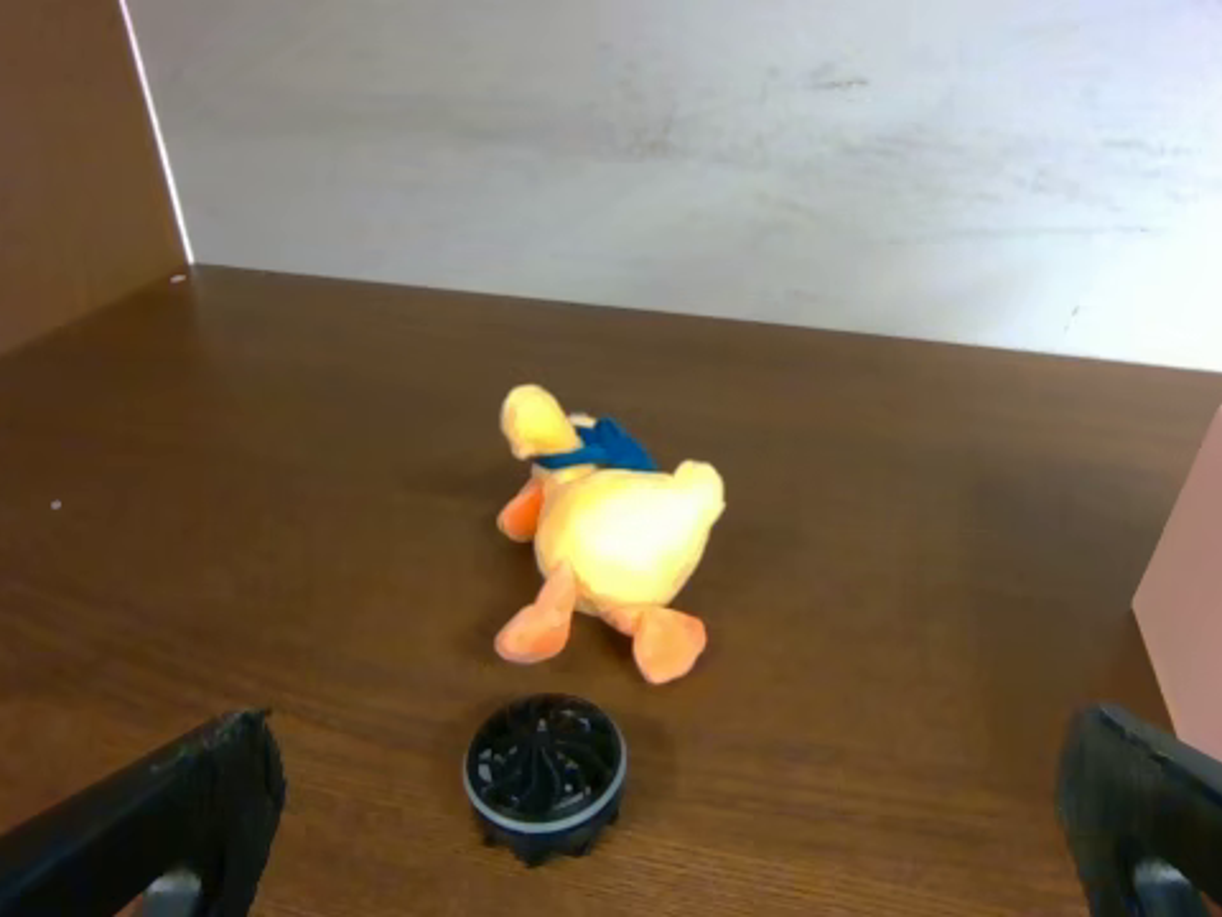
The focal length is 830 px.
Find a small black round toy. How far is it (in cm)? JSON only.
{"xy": [546, 765], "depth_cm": 25.9}
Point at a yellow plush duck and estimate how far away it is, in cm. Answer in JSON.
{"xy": [612, 518], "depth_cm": 32.3}
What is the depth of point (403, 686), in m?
0.318
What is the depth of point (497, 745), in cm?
26.7
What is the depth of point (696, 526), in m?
0.333
